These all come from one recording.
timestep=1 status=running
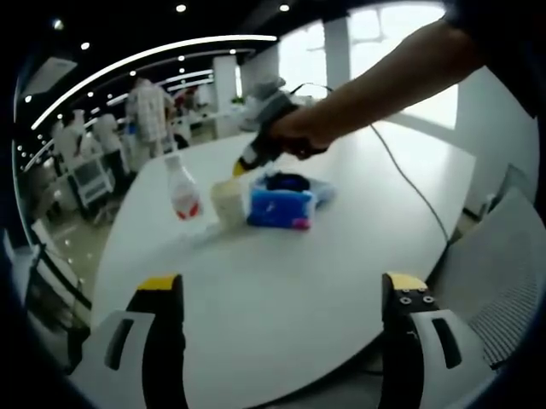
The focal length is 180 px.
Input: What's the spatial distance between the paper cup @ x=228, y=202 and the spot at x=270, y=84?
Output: 21.1 cm
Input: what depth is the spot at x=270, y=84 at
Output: 22.6 cm
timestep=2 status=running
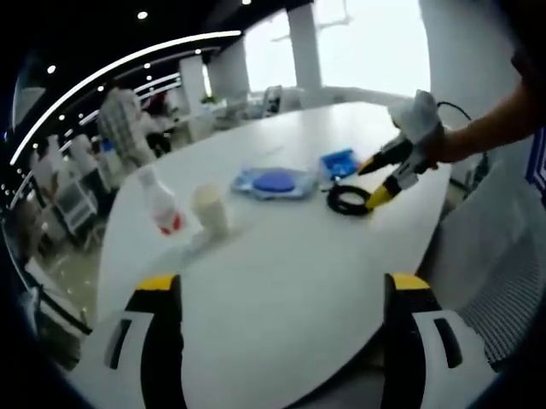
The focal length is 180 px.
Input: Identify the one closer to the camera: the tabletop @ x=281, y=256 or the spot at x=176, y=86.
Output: The tabletop @ x=281, y=256
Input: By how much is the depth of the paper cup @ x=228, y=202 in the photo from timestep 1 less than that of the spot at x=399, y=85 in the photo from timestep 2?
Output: 121.6 cm
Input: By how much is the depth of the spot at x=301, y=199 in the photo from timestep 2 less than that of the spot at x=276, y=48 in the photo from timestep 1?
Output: 296.1 cm
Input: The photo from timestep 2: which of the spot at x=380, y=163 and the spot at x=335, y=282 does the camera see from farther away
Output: The spot at x=380, y=163
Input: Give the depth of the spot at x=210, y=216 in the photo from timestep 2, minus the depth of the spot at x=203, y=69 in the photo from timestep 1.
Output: -403.1 cm
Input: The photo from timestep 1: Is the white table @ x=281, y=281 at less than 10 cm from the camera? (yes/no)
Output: No
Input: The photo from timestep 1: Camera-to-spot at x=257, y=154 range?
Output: 28.1 cm
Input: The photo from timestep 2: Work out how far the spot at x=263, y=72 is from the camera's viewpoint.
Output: 329.6 cm
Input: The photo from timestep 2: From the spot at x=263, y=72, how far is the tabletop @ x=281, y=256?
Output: 425.3 cm
